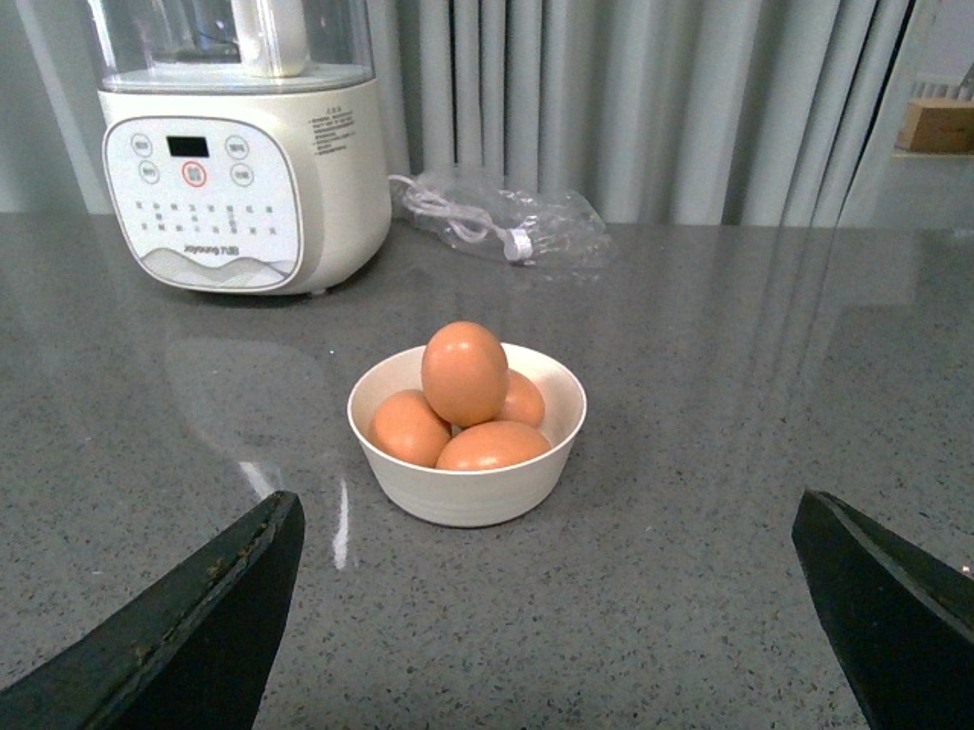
<question>Along the tool's pointing axis, how far past the tip is the egg at (464,361)? (in inches) Tell me briefly.</question>
<answer>6.7 inches.</answer>
<question>Quick one: is the egg at (464,361) leftward of the tool tip?</question>
<answer>Yep</answer>
<question>how much distance between gripper fingers and the bowl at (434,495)
(in inches) Tell me briefly.</question>
<answer>6.9 inches.</answer>
